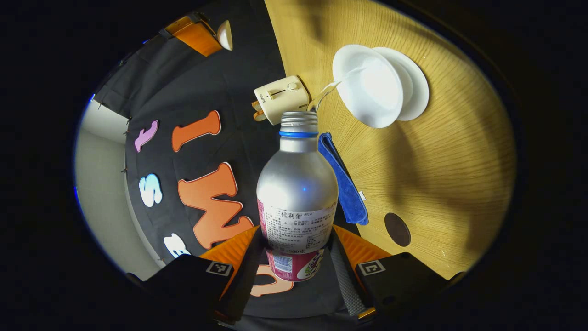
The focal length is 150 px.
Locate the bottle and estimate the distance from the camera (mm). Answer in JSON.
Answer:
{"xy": [297, 193], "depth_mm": 86}

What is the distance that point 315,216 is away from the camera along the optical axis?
0.09 metres

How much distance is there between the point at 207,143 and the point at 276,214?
618 millimetres

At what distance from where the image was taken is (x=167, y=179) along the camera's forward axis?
0.57m

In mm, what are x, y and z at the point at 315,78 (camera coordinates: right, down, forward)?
(57, -262, 309)

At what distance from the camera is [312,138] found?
0.09 meters

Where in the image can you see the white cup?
[367, 89]

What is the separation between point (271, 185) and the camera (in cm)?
9.2

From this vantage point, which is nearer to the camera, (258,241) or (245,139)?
(258,241)

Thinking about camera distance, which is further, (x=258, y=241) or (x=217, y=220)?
(x=217, y=220)

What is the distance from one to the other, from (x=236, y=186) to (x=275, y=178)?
0.52m

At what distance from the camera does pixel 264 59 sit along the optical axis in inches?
18.82

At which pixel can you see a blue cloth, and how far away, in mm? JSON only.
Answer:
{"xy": [344, 184], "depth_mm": 419}

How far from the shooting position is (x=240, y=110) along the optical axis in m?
0.54

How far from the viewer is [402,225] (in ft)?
0.66

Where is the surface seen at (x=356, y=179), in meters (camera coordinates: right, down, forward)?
(0.167, 0.034, 0.364)

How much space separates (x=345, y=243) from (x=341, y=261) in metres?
0.02

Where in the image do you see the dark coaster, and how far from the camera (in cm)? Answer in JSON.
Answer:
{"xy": [398, 229], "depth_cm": 21.6}

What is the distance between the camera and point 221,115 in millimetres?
538

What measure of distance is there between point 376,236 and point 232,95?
0.80 meters

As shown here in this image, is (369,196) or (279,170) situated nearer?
(279,170)
